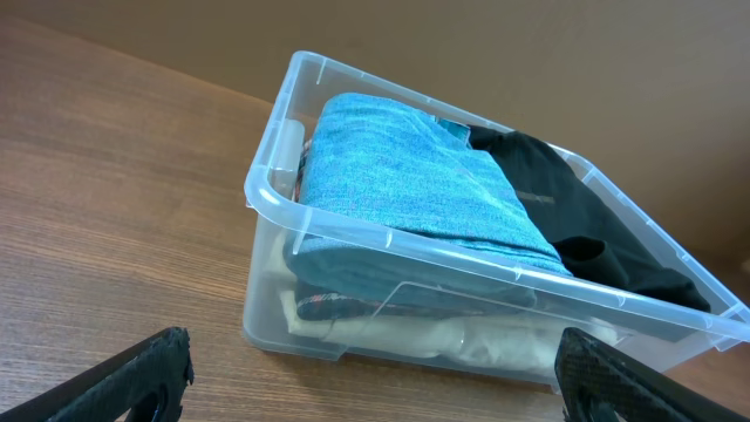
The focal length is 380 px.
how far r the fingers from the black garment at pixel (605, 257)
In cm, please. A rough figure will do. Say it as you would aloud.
twenty-three centimetres
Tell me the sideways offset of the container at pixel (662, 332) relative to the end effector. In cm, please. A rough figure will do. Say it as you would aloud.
twenty centimetres to the right
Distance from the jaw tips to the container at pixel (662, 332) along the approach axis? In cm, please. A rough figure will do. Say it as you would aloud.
thirteen centimetres
